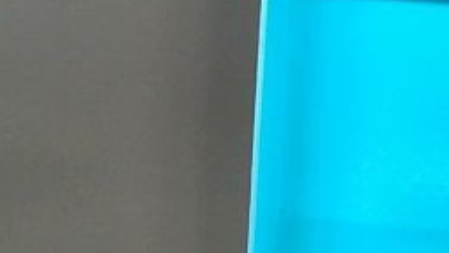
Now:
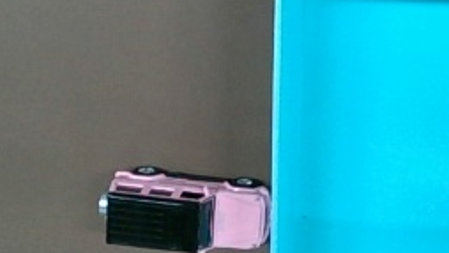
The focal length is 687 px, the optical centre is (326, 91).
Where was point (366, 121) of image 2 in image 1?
[351, 118]
